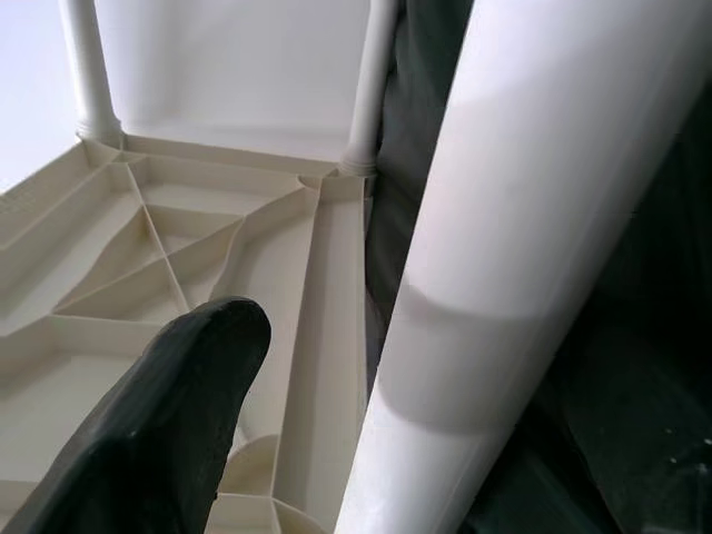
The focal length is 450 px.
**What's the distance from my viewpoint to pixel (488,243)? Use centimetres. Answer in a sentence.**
Along the camera's viewing axis, pixel (488,243) is 6.5 centimetres out.

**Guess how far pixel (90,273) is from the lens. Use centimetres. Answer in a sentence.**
From the lens, pixel (90,273) is about 34.2 centimetres away.

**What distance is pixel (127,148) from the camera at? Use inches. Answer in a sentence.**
The depth of pixel (127,148) is 19.9 inches.

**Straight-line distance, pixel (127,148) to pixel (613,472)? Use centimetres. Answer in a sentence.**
A string stretched from pixel (127,148) to pixel (613,472) would measure 55.3 centimetres.

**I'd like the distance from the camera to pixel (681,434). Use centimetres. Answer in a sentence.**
In camera coordinates, pixel (681,434) has a depth of 6.1 centimetres.

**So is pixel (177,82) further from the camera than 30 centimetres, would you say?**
Yes

